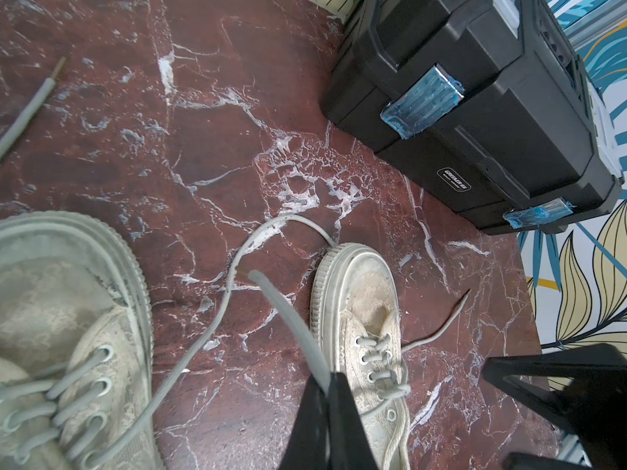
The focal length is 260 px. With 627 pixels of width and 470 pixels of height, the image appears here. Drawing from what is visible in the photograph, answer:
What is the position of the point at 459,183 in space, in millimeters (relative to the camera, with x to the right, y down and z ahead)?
(210, -69, 368)

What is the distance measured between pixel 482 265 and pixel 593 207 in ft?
0.551

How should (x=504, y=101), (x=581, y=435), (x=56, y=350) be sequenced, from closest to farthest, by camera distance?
1. (x=56, y=350)
2. (x=581, y=435)
3. (x=504, y=101)

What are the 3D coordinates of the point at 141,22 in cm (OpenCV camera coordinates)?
(-15.7, -18.2, 24.8)

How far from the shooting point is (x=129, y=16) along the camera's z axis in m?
0.244

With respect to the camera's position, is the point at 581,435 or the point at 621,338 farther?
the point at 621,338

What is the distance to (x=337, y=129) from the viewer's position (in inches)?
13.56

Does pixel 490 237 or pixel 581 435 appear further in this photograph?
pixel 490 237

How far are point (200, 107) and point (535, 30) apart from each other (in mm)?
344

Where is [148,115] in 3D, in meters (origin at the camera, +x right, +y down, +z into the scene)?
(-0.144, -0.098, 0.237)

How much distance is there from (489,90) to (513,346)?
439 millimetres

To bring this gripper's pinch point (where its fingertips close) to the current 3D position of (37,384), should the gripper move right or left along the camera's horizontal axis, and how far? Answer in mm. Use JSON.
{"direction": "left", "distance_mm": 144}

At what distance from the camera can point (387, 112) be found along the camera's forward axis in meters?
0.278

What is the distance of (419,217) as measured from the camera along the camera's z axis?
0.395 metres

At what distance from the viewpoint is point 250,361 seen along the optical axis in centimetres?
24.0

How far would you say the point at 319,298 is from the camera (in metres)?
0.261

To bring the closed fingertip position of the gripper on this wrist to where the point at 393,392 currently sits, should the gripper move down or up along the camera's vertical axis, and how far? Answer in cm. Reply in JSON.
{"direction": "down", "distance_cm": 7.7}

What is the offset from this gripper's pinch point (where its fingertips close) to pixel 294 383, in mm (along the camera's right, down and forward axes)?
(-22, 84, 161)

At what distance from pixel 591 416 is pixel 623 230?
1.610 feet

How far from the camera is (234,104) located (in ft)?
0.916

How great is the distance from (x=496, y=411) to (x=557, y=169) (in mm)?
351

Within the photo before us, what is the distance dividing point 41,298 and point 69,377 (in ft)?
0.143

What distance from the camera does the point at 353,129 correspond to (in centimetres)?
33.7

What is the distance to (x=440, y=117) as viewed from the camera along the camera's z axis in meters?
0.268

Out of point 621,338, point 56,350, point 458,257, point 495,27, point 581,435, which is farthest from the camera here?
point 621,338

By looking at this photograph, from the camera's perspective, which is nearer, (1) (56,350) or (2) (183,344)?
(1) (56,350)

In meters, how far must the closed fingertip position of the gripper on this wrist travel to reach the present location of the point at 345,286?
0.155
